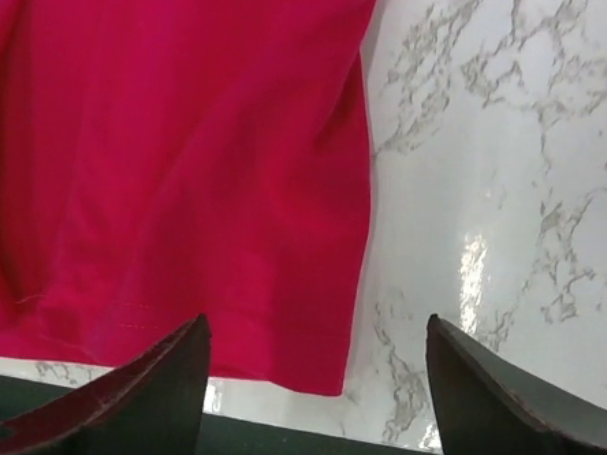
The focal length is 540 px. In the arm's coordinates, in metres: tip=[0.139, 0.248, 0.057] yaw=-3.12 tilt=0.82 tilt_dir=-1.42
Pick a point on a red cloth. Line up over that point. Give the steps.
Red cloth: pixel (130, 140)
Spot straight below the gripper: (334, 308)
Error right in the picture: about -0.073 m
Error up in the picture: about 0.061 m
Picture right, in the arm's axes = (cos(yaw), sin(yaw)) = (cos(-3.12), sin(-3.12)) = (-1.000, -0.022)
Picture up, in the arm's axes = (-sin(yaw), cos(yaw)) = (0.022, -1.000)
Move = error right * picture right + error up * picture up = -0.073 * (-1.000, -0.022) + 0.061 * (0.022, -1.000) = (0.074, -0.059) m
New position = tip + move = (0.139, 0.248) + (0.074, -0.059) = (0.213, 0.189) m
Distance to move = sqrt(0.074^2 + (-0.059)^2) = 0.095 m
Lined up before moving (within 0.02 m)? 0.095 >= 0.02, so no
